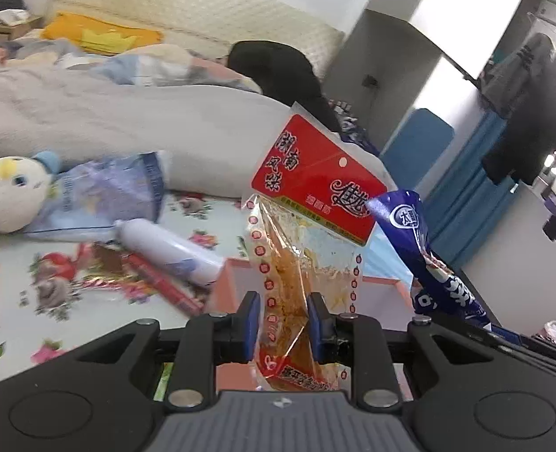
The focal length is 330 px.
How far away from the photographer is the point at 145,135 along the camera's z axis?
660 mm

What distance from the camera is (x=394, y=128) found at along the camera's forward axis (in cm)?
202.7

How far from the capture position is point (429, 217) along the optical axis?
2567mm

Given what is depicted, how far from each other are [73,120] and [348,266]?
2.246 feet

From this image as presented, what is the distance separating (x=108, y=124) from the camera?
641mm

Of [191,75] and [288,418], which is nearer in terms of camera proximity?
[288,418]

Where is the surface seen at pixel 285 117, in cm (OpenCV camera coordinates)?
(2.4, -34.0, 100.7)

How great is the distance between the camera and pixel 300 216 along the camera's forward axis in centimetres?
17.6

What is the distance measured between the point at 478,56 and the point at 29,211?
242.6cm

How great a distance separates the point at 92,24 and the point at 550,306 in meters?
3.271

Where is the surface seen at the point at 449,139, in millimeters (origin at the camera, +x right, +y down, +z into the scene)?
(985, -497, 1686)

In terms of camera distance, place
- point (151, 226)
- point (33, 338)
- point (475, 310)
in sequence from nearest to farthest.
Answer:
point (475, 310), point (33, 338), point (151, 226)

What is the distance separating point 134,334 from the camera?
0.085m

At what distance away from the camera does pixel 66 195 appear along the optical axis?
1.512 feet

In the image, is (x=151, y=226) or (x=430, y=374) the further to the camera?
(x=151, y=226)

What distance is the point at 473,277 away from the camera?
2298 mm

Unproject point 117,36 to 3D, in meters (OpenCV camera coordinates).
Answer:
(-0.788, -0.923, 1.288)

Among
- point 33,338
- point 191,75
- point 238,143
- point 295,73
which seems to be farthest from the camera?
point 295,73

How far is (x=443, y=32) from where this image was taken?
5.104 feet

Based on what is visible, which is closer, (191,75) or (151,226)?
(151,226)

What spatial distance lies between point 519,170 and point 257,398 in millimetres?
1790

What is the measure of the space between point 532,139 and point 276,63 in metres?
1.206

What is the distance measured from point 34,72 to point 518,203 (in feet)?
9.133
